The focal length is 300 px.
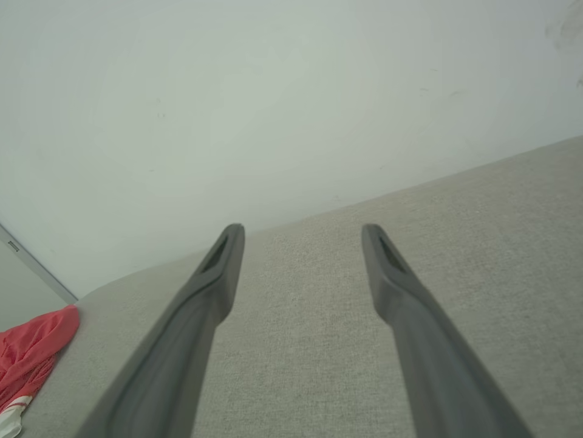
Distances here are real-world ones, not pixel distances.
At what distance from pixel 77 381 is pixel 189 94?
1.694 ft

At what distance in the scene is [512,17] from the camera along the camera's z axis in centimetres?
44.1

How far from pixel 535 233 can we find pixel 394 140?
1.145ft

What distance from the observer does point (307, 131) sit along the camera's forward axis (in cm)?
59.3

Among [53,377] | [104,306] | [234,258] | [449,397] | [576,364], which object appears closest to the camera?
[449,397]

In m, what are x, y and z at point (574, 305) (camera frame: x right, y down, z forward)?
(0.205, 0.063, 0.201)

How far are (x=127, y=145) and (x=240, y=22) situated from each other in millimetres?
376

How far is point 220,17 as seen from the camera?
519mm

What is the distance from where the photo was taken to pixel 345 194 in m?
0.650

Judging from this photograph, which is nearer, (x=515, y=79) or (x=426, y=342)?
(x=426, y=342)

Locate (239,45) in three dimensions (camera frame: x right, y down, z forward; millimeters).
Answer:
(-95, -318, 537)

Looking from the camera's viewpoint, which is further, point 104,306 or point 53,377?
point 104,306

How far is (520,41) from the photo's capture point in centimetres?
45.4

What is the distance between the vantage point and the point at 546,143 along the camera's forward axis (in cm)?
52.4

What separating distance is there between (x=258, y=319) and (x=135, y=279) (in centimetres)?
40.0

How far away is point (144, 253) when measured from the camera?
0.856 metres

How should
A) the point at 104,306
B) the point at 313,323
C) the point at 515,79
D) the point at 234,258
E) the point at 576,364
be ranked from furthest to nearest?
the point at 104,306 → the point at 515,79 → the point at 313,323 → the point at 576,364 → the point at 234,258

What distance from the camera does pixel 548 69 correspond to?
465mm

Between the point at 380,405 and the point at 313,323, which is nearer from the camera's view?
the point at 380,405

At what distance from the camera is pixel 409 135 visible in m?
0.563

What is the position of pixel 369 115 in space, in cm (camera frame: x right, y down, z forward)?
(14.8, -19.8, 55.7)

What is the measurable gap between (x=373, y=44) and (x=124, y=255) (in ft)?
2.738

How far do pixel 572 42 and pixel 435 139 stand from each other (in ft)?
0.824
